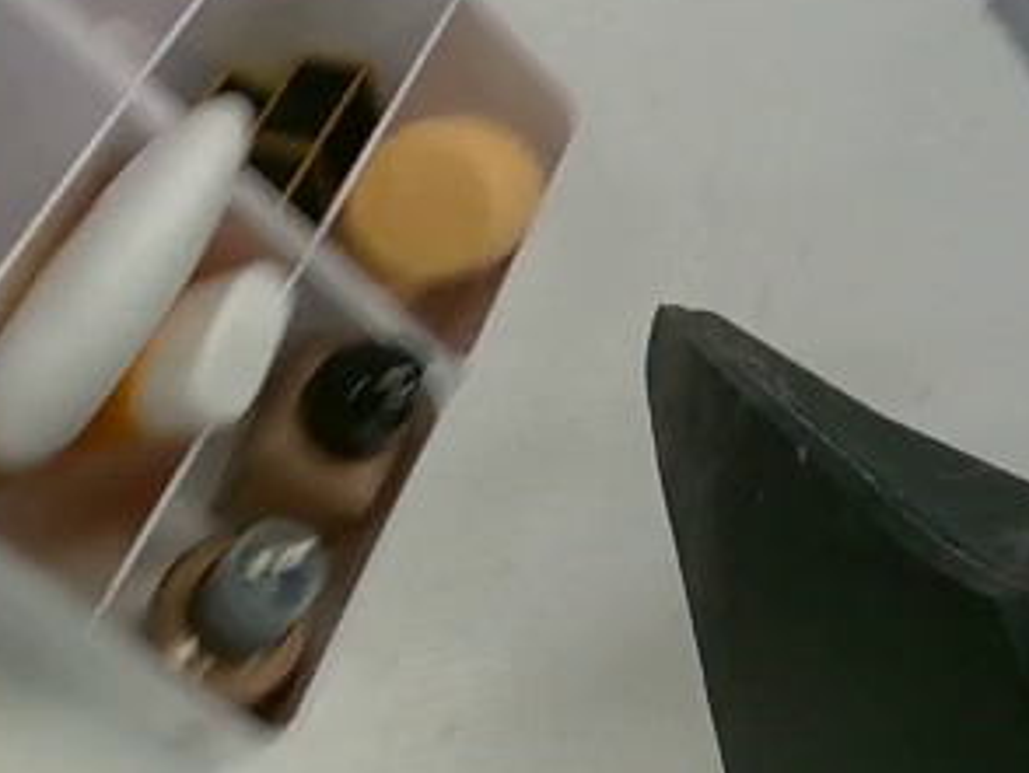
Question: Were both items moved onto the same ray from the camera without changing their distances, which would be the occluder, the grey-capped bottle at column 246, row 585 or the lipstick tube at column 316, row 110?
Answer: the grey-capped bottle

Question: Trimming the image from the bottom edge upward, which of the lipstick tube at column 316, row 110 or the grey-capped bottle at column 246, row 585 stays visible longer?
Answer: the lipstick tube

